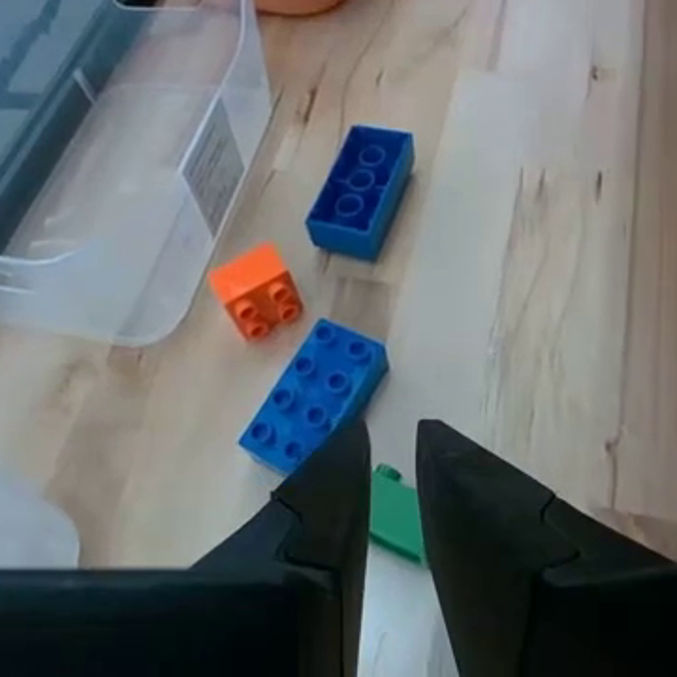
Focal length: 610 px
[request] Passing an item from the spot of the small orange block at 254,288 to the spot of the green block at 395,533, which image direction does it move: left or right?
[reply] right
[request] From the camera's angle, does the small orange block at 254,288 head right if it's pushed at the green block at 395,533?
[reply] yes
